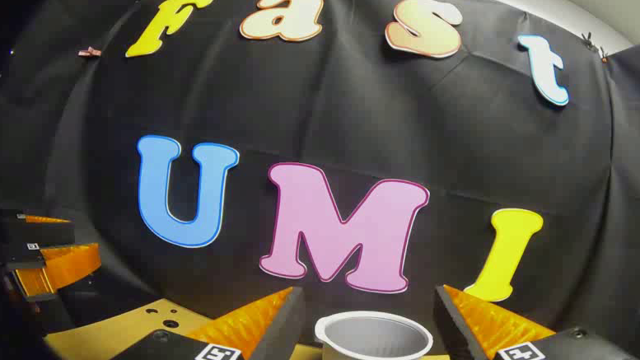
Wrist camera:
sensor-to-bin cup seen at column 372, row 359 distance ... 30.6 cm.
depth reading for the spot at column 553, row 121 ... 45.3 cm.
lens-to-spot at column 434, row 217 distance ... 50.2 cm.
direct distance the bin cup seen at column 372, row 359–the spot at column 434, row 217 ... 33.0 cm.
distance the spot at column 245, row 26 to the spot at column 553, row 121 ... 76.6 cm.
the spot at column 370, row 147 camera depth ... 50.3 cm.
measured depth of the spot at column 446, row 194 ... 49.7 cm.
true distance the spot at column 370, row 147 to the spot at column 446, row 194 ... 18.5 cm.
